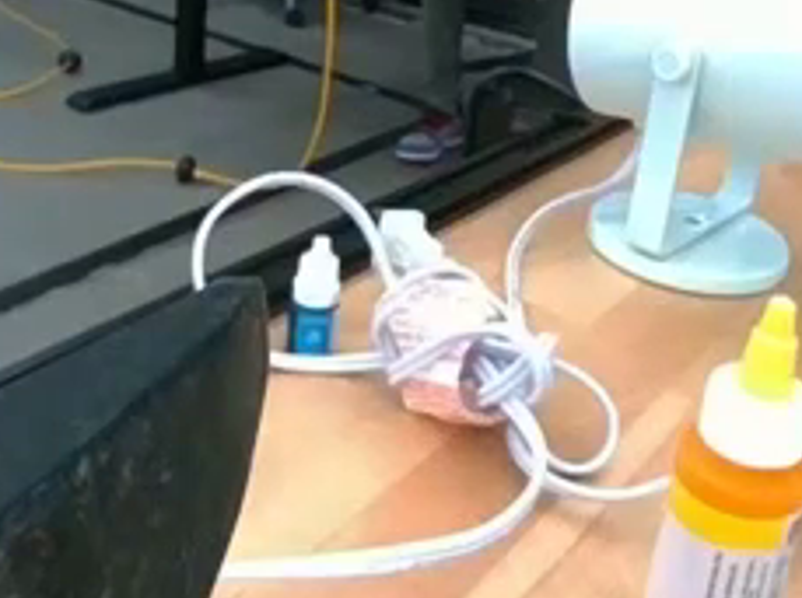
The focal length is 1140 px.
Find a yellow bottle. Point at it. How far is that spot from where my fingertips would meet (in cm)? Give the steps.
Where the fingertips would meet: pixel (623, 335), depth ≈ 11.0 cm
Yellow bottle: pixel (744, 473), depth ≈ 28.1 cm
Ahead = object depth - fingertip depth = 28.1 - 11.0 = 17.1 cm
Right of the fingertips ≈ 4.6 cm
Down from the fingertips ≈ 6.5 cm
Straight-line distance = √(ahead² + right² + down²) = √(17.1² + 4.6² + 6.5²) = 18.9 cm
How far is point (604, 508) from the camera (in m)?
0.380
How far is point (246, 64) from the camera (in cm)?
342.0
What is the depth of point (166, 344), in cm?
8.5
